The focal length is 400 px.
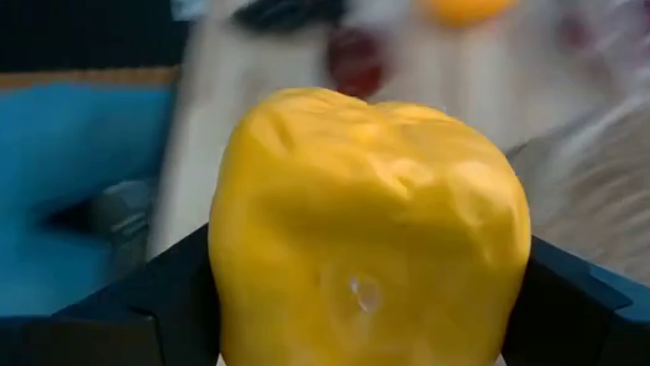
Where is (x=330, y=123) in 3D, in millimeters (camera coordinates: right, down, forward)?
(1, -11, 77)

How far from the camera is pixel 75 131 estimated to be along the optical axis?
44.7cm

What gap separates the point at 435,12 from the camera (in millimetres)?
487

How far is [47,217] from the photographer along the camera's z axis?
0.414 meters

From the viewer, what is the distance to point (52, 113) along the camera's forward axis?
0.455m

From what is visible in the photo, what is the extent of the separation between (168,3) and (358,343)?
542 mm

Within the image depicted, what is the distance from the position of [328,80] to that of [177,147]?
18.5 cm

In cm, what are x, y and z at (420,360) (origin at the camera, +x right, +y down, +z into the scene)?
(1.8, 3.2, 7.4)

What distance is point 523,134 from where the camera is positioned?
440mm

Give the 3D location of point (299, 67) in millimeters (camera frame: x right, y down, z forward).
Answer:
(-30, -136, 470)

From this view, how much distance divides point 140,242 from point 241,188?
14.96 inches

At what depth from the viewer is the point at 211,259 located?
0.079 metres

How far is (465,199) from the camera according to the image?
6.8cm

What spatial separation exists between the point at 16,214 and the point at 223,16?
0.319 m

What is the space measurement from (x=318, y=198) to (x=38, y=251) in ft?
1.464

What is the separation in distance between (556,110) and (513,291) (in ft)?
1.467

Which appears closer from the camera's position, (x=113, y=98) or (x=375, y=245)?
(x=375, y=245)

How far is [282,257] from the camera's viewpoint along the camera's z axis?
0.070m

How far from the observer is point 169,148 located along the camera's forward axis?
17.33 inches

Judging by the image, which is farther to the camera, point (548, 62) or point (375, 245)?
point (548, 62)
